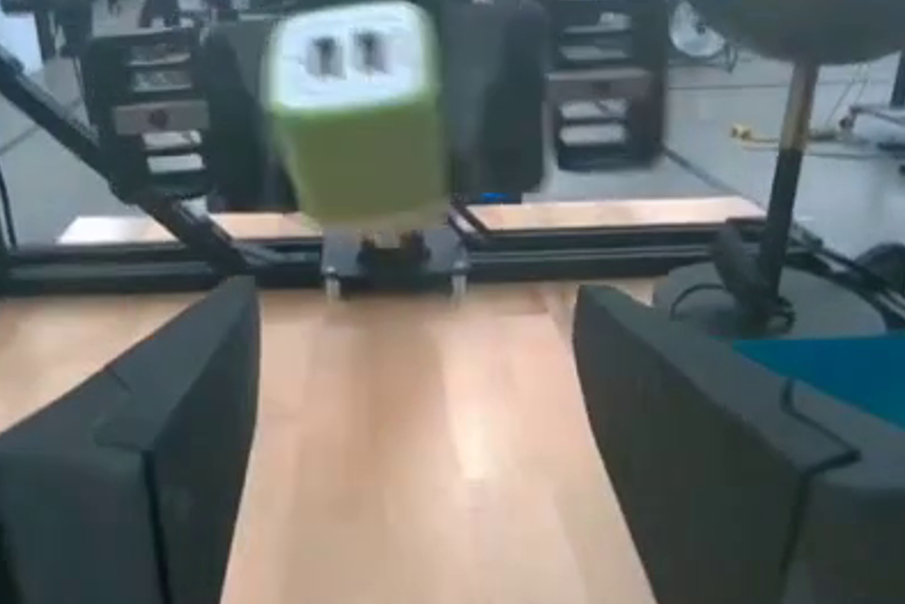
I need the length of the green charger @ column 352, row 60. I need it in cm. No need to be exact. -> That's around 5 centimetres.
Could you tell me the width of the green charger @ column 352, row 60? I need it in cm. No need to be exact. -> Looks like 3 centimetres.
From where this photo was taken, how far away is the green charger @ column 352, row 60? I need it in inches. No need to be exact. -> About 6 inches.
